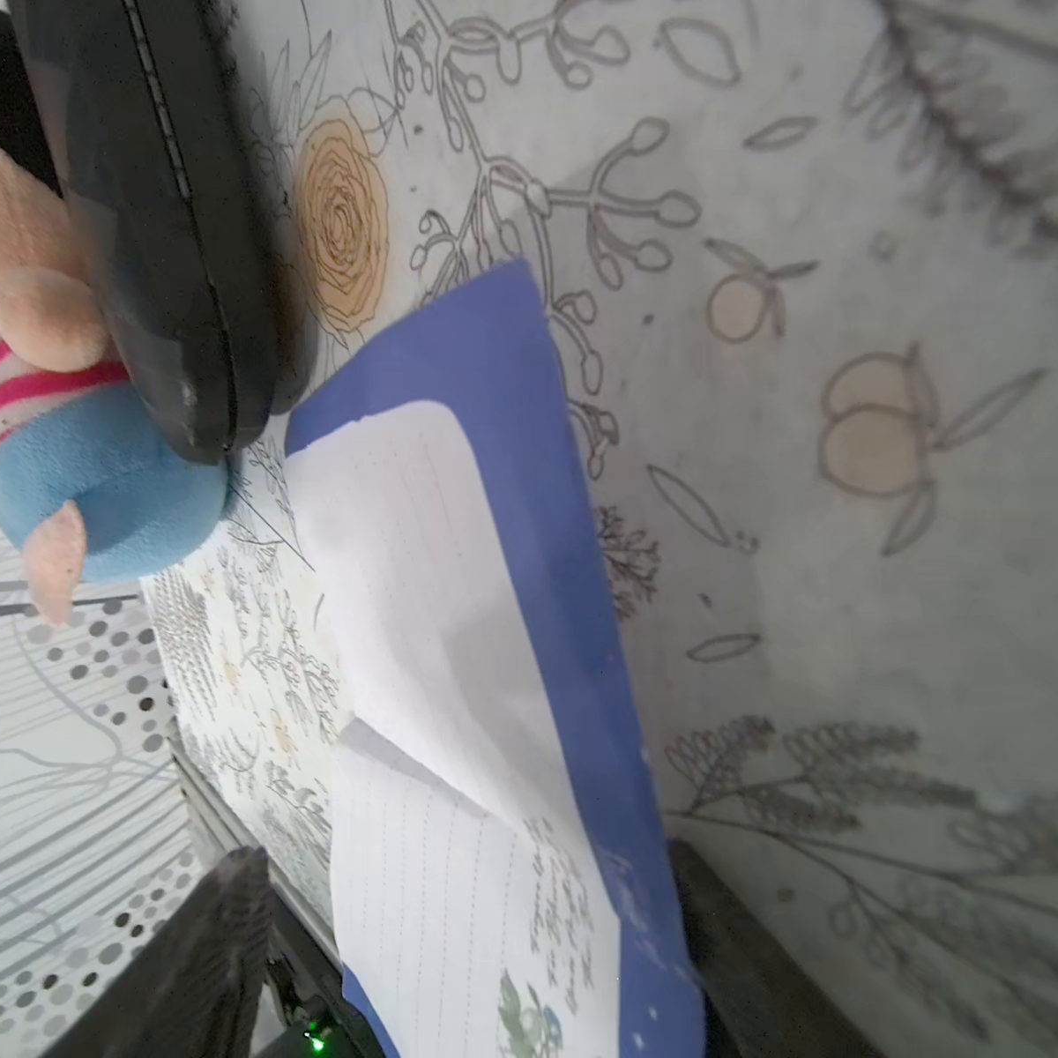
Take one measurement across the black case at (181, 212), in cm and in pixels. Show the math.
Physical size ≈ 3.8 cm
Edge pixels: (89, 238), (259, 192)
Size in the image = sqrt((259 - 89)^2 + (238 - 192)^2) = 176 px
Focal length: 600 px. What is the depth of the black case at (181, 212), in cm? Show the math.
Distance from the camera = focal length * physical size / size in the image = 600 * 3.8 / 176 = 13.0 cm
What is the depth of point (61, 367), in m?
0.163
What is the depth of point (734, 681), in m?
0.076
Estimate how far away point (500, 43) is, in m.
0.079
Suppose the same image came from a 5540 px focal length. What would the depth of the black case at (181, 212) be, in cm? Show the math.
Distance from the camera = focal length * physical size / size in the image = 5540 * 3.8 / 176 = 119.6 cm
